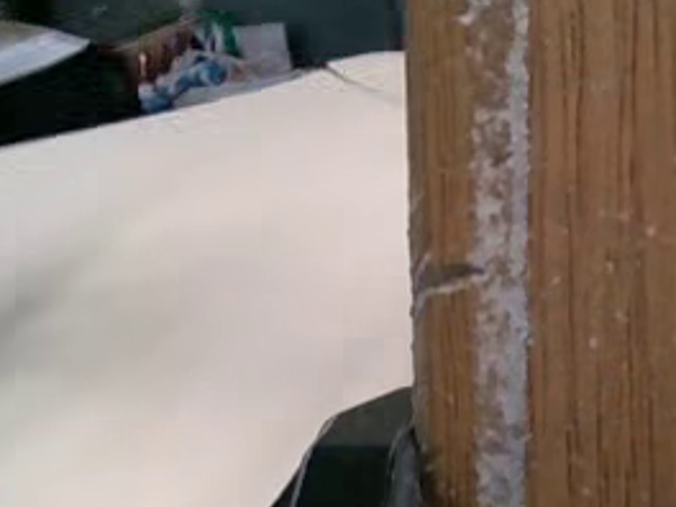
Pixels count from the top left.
- What's the distance to the point at column 669, row 431 from the camera position, in cm? Roughly is fine.
- Around 7 cm.
- is the camera less than 10 cm away from the point at column 664, row 206
- Yes.
- How far away does the point at column 661, row 121 sit from the point where this was shot, in cm? Roughly is fine.
- Somewhere near 7 cm.
- What's the distance from my viewpoint to the point at column 595, row 459, in cm? Roughly is fine.
- Somewhere near 7 cm.
- Let me check the distance from the point at column 334, row 469 to the point at column 595, row 459. (in cm) Roughly is fine.
- They're about 2 cm apart.
- Give the depth of the point at column 469, row 75 relative to the camera. (in cm) Roughly is fine.
- 7 cm from the camera.
